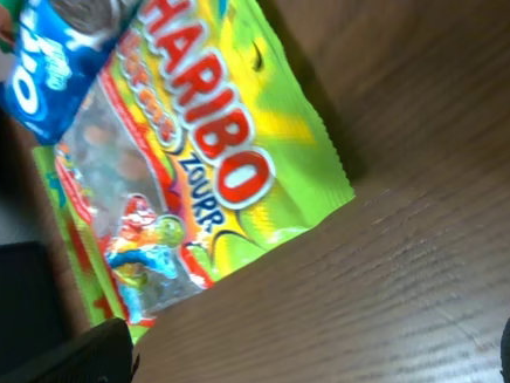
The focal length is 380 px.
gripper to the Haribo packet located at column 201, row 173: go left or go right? Left
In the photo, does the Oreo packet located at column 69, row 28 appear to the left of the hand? Yes
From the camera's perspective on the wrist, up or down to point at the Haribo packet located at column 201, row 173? Up
